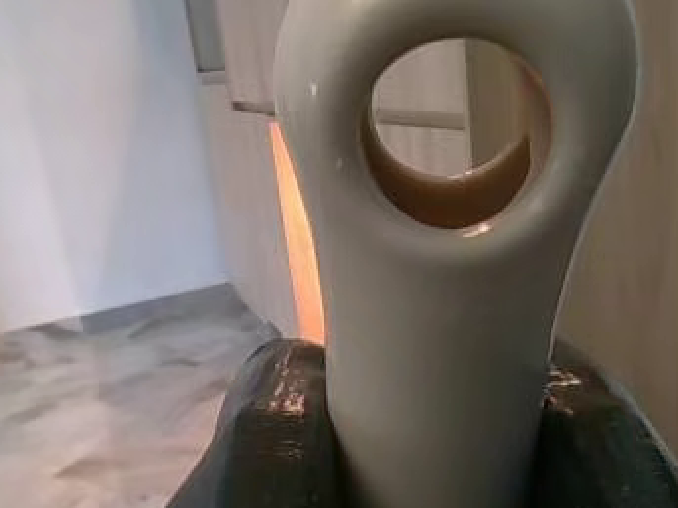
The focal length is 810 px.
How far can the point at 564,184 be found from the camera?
63 mm

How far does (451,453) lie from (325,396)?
0.013 m

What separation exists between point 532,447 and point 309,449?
2.2 centimetres

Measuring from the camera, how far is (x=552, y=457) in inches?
2.83

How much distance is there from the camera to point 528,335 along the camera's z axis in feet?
0.216

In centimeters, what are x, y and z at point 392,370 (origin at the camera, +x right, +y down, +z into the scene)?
(0.5, 1.0, 6.7)

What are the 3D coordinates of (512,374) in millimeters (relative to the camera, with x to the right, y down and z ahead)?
(15, 10, 67)

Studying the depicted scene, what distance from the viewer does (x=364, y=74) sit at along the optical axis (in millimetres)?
63

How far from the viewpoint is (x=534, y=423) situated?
0.235 ft

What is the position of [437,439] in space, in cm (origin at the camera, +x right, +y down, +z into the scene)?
(0.9, 1.6, 6.8)

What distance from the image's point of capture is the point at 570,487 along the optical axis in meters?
0.068

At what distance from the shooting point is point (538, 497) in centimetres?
7.4

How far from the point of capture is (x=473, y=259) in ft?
0.204

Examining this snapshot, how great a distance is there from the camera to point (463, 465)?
0.226 feet
